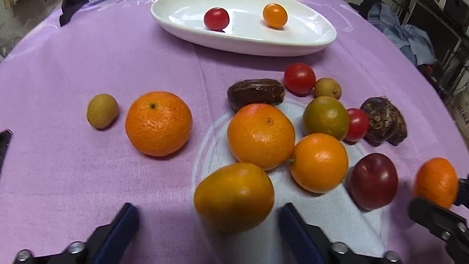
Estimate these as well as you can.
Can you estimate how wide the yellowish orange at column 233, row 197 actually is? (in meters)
About 0.039 m, judging by the image.
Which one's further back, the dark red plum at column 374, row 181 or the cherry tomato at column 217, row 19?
The cherry tomato, I'd say.
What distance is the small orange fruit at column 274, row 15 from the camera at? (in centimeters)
It's about 22.1 cm away.
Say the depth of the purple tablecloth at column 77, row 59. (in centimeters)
It's 20.6 cm away.
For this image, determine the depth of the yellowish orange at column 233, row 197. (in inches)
3.6 in, roughly.
